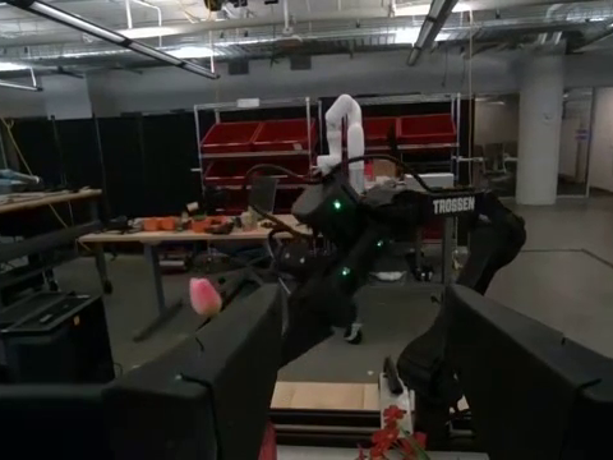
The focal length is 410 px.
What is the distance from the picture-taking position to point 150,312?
11.629 ft

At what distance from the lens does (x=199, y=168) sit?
13.241ft

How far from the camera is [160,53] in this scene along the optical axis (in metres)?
4.530

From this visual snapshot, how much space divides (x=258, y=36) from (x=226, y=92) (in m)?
0.916

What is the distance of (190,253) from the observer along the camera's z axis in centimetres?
481.5

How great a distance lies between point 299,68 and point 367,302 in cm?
309.2

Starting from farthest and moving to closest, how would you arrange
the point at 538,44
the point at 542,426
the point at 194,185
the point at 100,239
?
the point at 538,44
the point at 194,185
the point at 100,239
the point at 542,426

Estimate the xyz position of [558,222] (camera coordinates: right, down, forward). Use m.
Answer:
(3.277, -0.093, 5.155)

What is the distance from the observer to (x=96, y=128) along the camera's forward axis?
161.44 inches

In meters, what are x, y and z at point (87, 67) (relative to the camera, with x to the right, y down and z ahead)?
(-2.633, -1.965, 5.126)

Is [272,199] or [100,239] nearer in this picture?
[100,239]

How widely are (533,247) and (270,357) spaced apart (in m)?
5.144

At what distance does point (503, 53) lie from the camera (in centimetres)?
496.2

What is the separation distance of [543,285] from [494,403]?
13.201 ft

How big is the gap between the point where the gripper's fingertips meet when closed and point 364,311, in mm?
3258

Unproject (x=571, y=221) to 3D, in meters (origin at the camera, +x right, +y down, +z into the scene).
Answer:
(3.490, -0.111, 5.211)

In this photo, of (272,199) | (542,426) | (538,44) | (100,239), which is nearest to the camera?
(542,426)

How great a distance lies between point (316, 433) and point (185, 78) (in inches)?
203.46

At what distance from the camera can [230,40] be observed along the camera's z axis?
14.647 feet

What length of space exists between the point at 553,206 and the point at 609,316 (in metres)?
3.000

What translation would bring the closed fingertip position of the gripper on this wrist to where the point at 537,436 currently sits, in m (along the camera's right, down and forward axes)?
(0.021, 0.014, -0.044)

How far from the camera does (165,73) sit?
5.135m

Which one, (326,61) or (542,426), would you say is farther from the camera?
(326,61)

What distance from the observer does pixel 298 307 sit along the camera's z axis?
482mm

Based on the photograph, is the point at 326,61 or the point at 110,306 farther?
the point at 326,61

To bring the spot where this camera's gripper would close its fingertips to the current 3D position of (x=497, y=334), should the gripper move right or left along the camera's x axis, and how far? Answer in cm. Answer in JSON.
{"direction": "right", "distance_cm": 1.9}

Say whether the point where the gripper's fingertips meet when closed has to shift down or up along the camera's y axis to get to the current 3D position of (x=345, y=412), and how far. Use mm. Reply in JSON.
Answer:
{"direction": "down", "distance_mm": 304}
